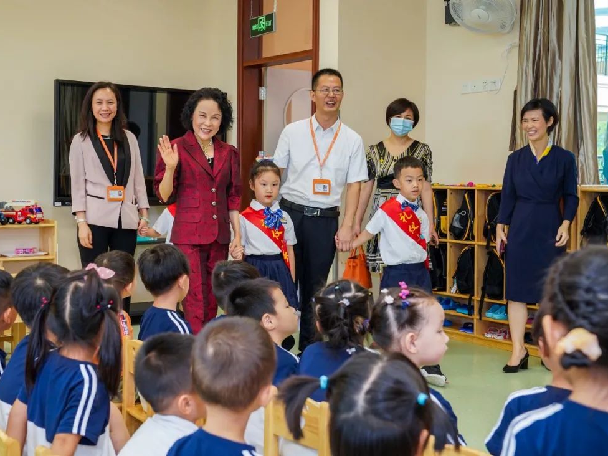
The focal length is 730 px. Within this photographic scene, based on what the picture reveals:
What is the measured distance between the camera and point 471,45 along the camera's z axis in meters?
5.43

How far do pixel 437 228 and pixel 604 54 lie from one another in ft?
5.29

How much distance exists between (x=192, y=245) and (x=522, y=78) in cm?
267

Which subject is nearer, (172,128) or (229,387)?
(229,387)

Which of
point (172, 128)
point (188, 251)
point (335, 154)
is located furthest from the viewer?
point (172, 128)

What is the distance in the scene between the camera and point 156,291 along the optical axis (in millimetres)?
2800

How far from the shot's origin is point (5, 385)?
214cm

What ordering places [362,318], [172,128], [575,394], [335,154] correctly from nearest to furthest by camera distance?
[575,394], [362,318], [335,154], [172,128]

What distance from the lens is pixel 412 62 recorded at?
5.70 m

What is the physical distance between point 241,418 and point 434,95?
4.66 m

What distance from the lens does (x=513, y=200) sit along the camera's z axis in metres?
4.31

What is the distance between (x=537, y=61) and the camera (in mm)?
4840

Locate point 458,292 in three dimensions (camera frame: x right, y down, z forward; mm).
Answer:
(1102, 459, 5178)

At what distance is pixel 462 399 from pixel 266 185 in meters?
1.53

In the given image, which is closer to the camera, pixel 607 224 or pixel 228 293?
pixel 228 293

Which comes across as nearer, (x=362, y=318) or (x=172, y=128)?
(x=362, y=318)

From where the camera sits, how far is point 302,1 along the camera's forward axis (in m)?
5.93

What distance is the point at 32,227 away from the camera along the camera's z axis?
5.47 metres

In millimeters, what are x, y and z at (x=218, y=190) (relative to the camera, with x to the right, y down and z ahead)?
(-428, -185, 3627)

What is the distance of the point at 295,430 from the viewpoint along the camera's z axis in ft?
4.17

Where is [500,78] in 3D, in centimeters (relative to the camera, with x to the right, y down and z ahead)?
(141, -107, 520)

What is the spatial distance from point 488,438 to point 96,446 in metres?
0.99

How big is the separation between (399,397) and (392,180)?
3610 mm
